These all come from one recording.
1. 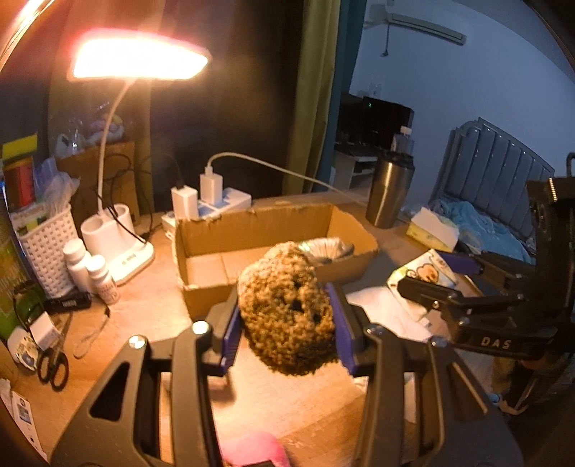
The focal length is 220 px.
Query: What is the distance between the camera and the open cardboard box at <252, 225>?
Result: 12.9 in
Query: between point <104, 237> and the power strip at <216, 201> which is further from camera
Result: the power strip at <216, 201>
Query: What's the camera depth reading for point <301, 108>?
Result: 32.4 in
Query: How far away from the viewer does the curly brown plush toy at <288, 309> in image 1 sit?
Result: 3.7 in
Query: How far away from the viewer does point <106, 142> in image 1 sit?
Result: 10.4 in
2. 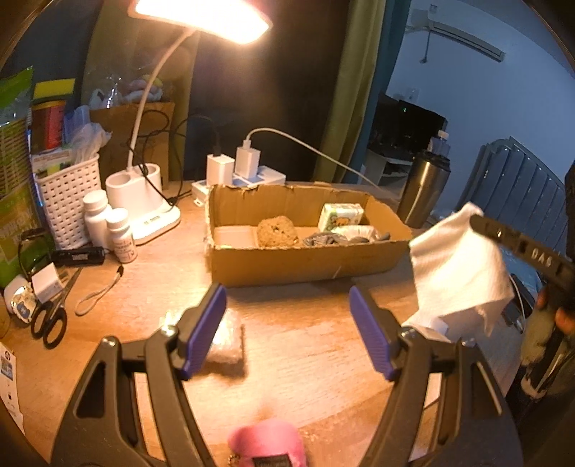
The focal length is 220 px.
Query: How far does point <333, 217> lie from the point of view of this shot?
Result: 12.6 in
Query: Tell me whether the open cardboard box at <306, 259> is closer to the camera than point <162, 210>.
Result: yes
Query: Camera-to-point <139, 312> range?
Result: 6.9 in
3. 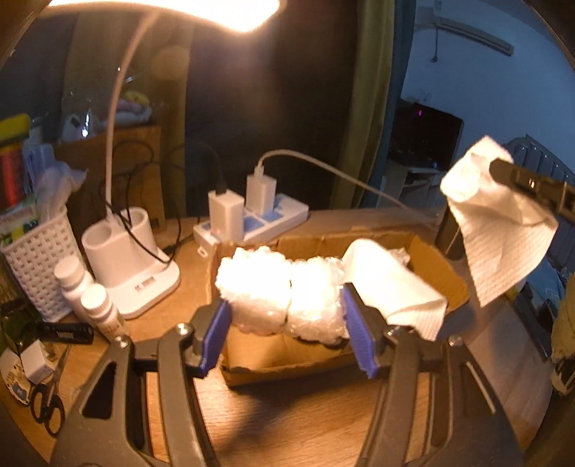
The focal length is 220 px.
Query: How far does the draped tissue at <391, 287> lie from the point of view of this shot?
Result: 6.7 in
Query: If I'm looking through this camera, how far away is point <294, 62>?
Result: 22.3 in
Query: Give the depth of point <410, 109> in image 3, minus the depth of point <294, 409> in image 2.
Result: 44.0 in
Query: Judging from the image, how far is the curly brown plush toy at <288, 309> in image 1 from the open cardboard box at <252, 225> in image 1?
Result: 9.6 in
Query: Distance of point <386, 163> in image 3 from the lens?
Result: 41.2 in
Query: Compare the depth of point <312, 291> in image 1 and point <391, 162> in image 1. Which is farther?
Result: point <391, 162> in image 1
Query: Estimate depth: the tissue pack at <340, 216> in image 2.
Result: 12.6 in
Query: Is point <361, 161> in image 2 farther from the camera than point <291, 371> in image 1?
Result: yes
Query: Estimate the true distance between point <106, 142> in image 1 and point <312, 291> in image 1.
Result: 16.1 in
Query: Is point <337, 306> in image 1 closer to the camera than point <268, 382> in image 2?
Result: yes
